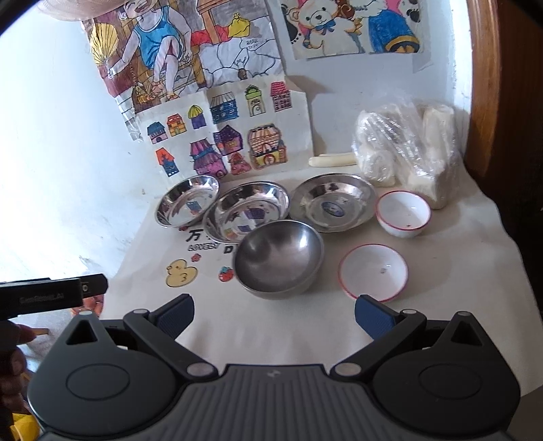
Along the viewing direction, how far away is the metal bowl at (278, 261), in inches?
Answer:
14.2in
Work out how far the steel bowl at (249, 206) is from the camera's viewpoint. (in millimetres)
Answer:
491mm
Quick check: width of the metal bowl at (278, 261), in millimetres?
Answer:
124mm
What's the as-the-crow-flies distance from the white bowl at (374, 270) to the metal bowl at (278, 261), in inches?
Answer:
5.4in
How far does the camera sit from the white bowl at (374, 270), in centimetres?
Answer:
33.1cm
